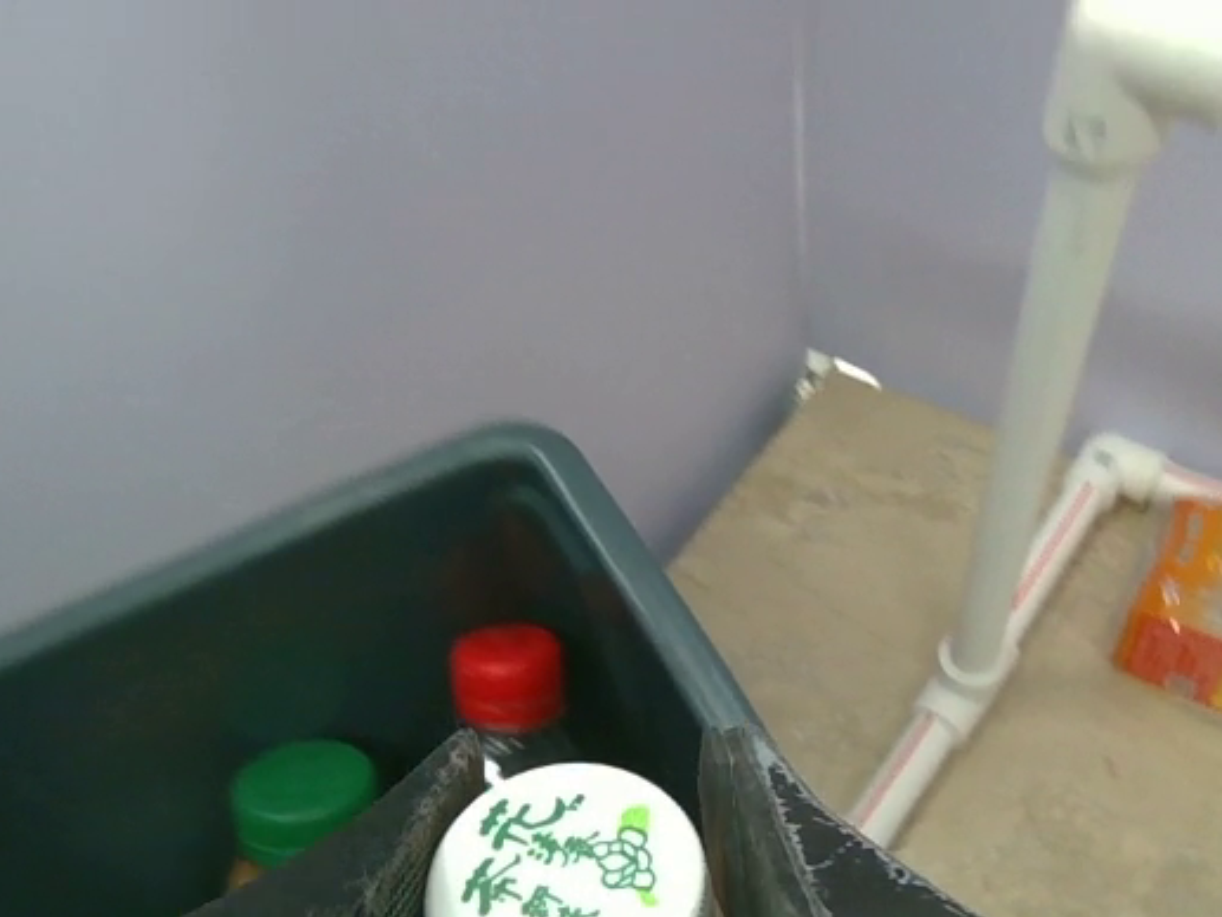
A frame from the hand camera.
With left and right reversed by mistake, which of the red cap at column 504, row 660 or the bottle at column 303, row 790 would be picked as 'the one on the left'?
The red cap.
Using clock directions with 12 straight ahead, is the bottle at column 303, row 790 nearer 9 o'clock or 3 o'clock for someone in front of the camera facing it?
3 o'clock.
